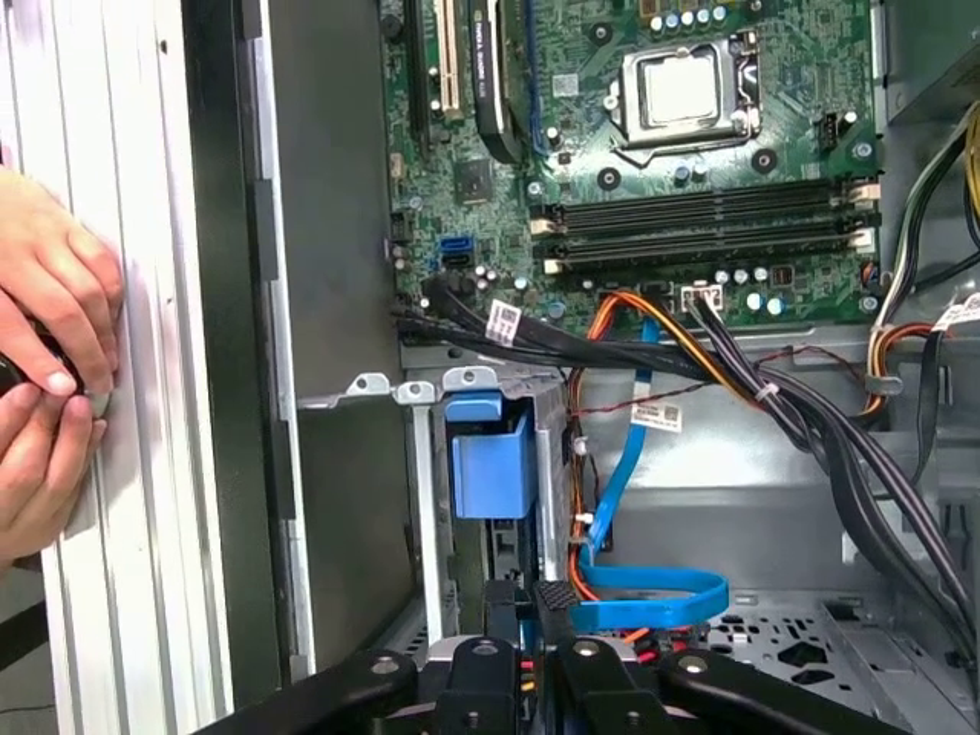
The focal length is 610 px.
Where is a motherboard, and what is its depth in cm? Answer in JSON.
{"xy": [668, 149], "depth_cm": 30.5}
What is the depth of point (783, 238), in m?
0.288
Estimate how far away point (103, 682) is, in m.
0.425
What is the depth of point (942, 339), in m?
0.225
